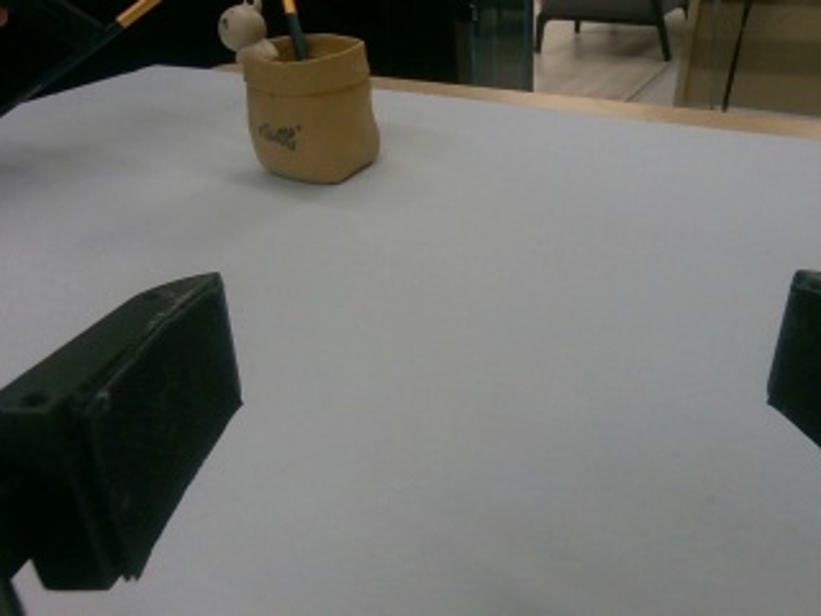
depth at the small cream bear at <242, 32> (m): 0.33
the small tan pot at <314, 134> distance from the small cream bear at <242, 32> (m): 0.07
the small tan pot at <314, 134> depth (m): 0.35
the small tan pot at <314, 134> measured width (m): 0.08
